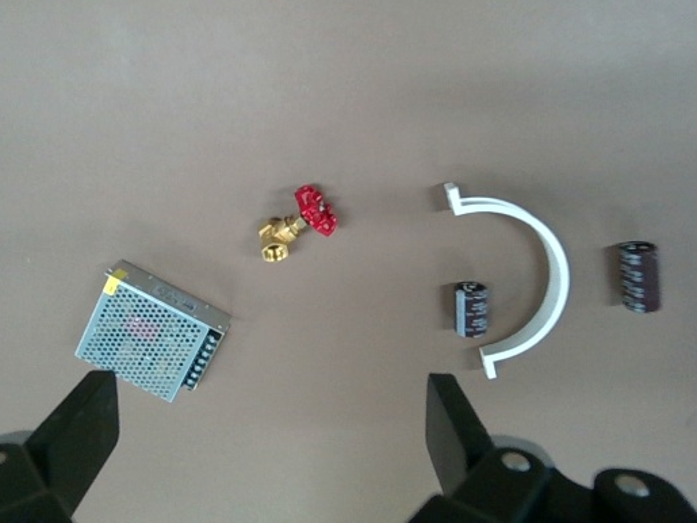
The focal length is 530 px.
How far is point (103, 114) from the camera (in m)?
0.504
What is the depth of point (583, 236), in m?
0.502
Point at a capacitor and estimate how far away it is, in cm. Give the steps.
Location: (639, 255)
Edges: (636, 242), (642, 312)
Size in the image = sqrt((642 - 636)^2 + (312 - 242)^2) = 70 px
True size: about 6.6 cm
Depth = focal length * true size / size in the image = 530 * 6.6 / 70 = 50.0 cm
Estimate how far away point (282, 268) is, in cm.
52.9
